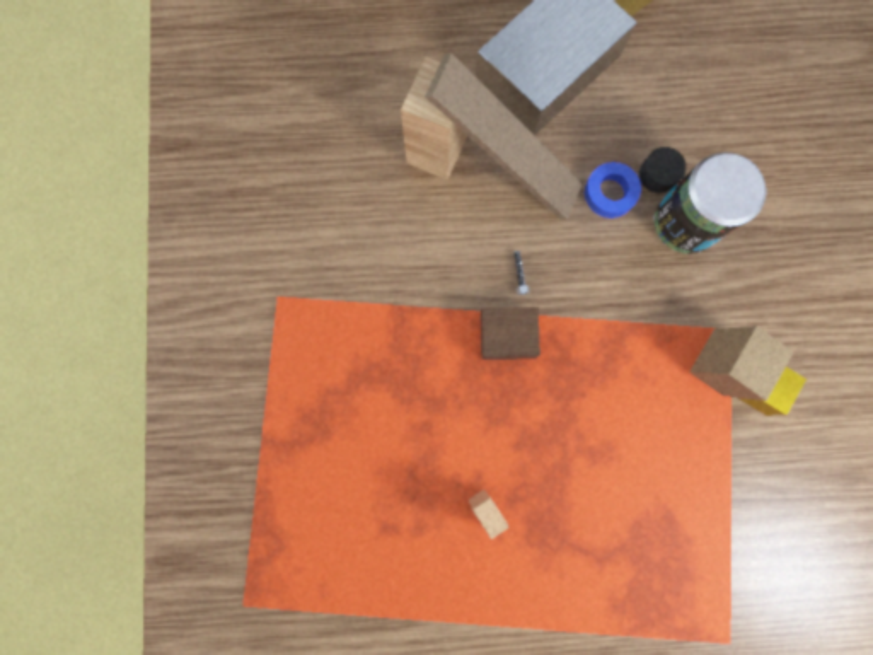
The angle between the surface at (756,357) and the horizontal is 12°.
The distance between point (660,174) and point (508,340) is 10 inches.
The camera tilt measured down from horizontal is 81°.
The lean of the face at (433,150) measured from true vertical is 0°.
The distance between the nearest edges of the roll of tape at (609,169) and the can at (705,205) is 1 inch.
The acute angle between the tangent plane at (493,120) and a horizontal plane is 43°.
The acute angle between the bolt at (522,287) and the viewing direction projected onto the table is 7°.
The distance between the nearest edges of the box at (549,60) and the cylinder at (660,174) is 4 inches.
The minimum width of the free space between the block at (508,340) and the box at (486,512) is 5 inches.
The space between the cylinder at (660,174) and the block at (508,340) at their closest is 8 inches.
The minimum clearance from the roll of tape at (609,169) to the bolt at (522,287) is 4 inches.
